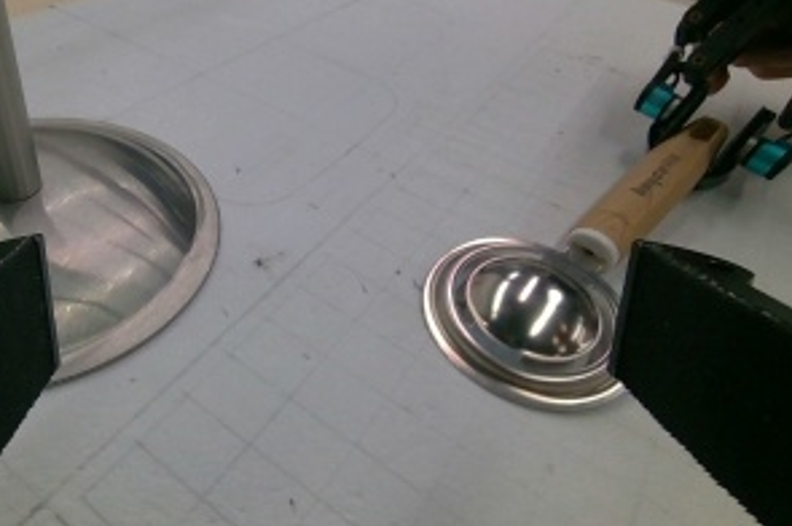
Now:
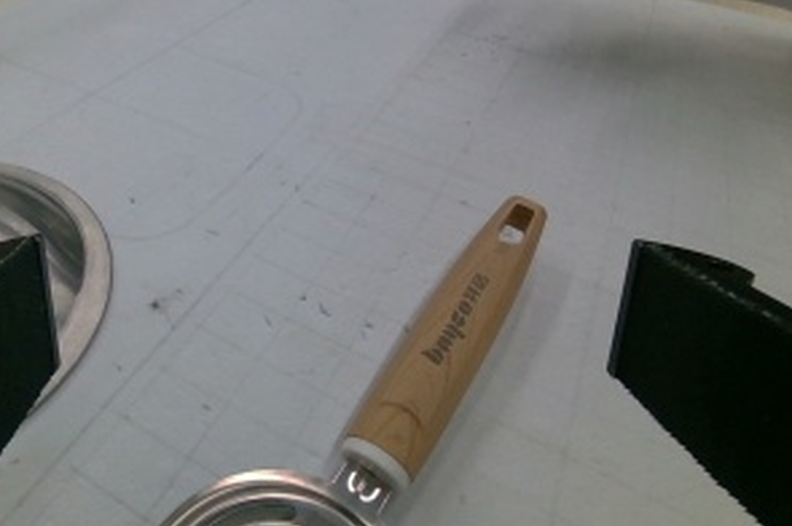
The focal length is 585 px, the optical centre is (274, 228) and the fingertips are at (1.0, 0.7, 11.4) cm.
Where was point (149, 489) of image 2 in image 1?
[253, 420]
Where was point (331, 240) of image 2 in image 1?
[425, 224]
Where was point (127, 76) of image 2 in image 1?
[233, 61]
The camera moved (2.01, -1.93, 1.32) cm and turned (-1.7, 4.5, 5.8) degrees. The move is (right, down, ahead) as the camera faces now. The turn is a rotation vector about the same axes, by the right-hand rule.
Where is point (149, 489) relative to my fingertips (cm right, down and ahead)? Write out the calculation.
Match in image 1: (253, 420)
Lens distortion: small
Corrected for the turn = (253, 420) rotated by (1.7, -4.5, -5.8) degrees = (226, 405)
Disparity in y = 405 − 489 = -84 px
Pixels from centre = 405 − 228 = 177 px
Depth = (focal length × move down − pixels from centre × move ahead) / disparity = (585 × (-1.93) − 177 × 1.32) / (-84) = (-1129.05 − 233.64) / (-84) = -1362.69 / (-84) = 16.2 cm
Right of the camera = (x − centre x) × depth / focal length = (149 − 274) × 16.2 / 585 = -3.5 cm
Down from the camera = (y − centre y) × depth / focal length = (489 − 228) × 16.2 / 585 = 7.2 cm
From the fingertips = (right, down, depth) − fingertips = (-3.5, 7.2, 16.2) − (1.0, 0.7, 11.4) = (-4.5, 6.5, 4.8) cm
Between the fingers? no
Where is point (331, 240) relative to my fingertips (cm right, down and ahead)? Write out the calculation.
Match in image 1: (425, 224)
Lens distortion: small
Corrected for the turn = (425, 224) rotated by (1.7, -4.5, -5.8) degrees = (375, 194)
Disparity in y = 194 − 240 = -46 px
Pixels from centre = 194 − 228 = -34 px
Depth = (focal length × move down − pixels from centre × move ahead) / disparity = (585 × (-1.93) − (-34) × 1.32) / (-46) = (-1129.05 − (-44.88)) / (-46) = -1084.17 / (-46) = 23.6 cm
Right of the camera = (x − centre x) × depth / focal length = (331 − 274) × 23.6 / 585 = 2.3 cm
Down from the camera = (y − centre y) × depth / focal length = (240 − 228) × 23.6 / 585 = 0.5 cm
From the fingertips = (right, down, depth) − fingertips = (2.3, 0.5, 23.6) − (1.0, 0.7, 11.4) = (1.3, -0.2, 12.2) cm
Between the fingers? no
